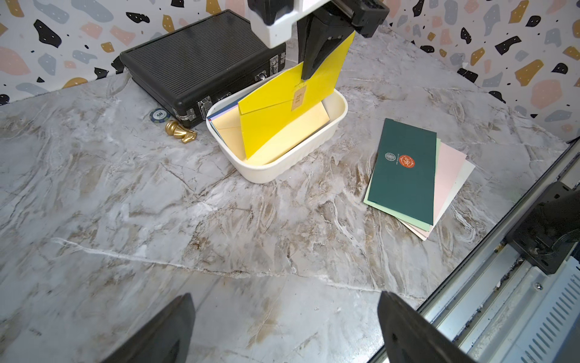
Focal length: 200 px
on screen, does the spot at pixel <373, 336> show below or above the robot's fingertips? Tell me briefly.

In the picture, the spot at pixel <373, 336> is below the robot's fingertips.

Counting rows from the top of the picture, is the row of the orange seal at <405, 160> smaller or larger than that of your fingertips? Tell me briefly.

The row number is smaller for the orange seal at <405, 160>.

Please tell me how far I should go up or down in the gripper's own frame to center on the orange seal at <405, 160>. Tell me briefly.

Go 47 mm down.

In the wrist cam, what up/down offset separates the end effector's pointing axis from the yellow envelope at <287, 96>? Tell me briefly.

67 mm up.

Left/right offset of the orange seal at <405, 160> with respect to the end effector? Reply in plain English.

237 mm to the right to line up with the orange seal at <405, 160>.

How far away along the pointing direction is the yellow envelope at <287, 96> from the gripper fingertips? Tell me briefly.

Close to 255 mm.

